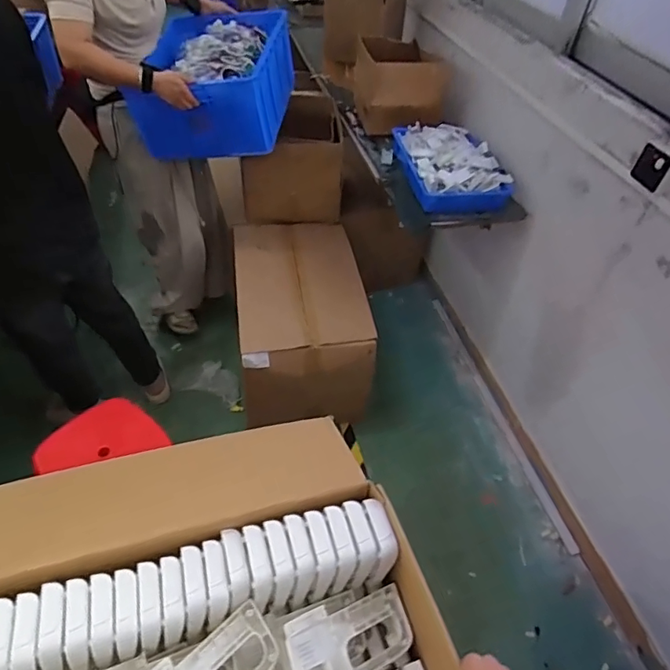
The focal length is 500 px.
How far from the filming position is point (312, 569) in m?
0.70

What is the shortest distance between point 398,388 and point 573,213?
0.92 meters

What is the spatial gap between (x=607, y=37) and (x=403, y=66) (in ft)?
2.32

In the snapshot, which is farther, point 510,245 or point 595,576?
point 510,245

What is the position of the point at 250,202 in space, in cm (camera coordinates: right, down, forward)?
(-34.6, -54.2, 204.4)

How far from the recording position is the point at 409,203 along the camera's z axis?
1.69m

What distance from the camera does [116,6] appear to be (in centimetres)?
140.4

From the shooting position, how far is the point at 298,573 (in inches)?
27.28

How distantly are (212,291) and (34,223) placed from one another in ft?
3.14

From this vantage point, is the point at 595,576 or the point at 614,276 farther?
the point at 595,576

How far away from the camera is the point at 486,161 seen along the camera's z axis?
5.627ft

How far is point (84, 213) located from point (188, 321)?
2.794ft

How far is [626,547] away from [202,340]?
1.71 metres

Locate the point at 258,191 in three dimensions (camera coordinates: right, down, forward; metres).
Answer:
(-0.308, -0.580, 2.008)

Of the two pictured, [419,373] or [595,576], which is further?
[419,373]

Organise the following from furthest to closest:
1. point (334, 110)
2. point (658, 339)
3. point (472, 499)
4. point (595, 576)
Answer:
point (334, 110) → point (472, 499) → point (595, 576) → point (658, 339)

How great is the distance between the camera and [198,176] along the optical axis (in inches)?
74.75

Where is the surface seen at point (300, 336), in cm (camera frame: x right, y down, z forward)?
(-11.4, 0.6, 163.1)

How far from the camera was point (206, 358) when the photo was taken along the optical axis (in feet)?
6.92

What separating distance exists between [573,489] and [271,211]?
1524mm

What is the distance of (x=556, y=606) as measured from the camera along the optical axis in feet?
5.10

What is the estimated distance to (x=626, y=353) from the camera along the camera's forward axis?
1.44 metres

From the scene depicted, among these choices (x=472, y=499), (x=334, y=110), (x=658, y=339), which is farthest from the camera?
(x=334, y=110)
